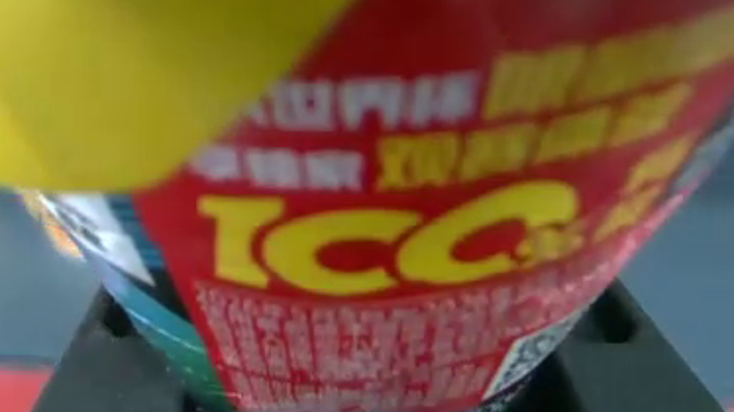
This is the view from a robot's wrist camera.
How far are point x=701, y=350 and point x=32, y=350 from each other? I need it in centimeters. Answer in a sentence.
It comes to 33.2 cm.

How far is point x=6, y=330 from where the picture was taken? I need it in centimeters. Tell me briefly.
Somewhere near 31.8 cm.

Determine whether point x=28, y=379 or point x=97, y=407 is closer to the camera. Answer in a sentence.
Point x=97, y=407 is the nearer one.

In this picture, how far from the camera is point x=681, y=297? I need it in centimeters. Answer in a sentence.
The camera is 36.0 cm from point x=681, y=297.

